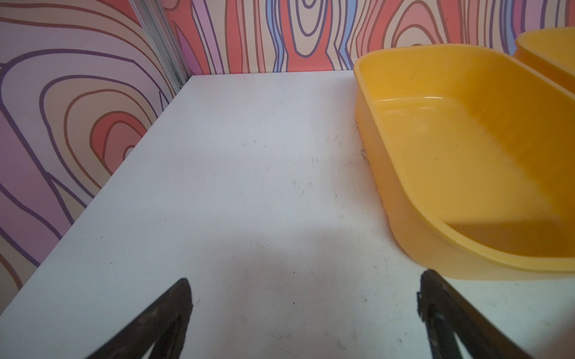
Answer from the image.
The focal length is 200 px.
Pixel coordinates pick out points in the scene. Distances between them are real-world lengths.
* **Distance (pixel column 391, row 32, pixel column 277, row 260):** 0.401 metres
* **depth of pixel column 129, row 186:** 0.237 metres
* **depth reading for pixel column 449, row 140:** 0.232 metres
* **straight-line distance pixel column 129, row 186 to pixel column 98, row 316:** 0.128 metres
* **pixel column 391, row 32/pixel column 174, row 276 farther from lens:** Pixel column 391, row 32
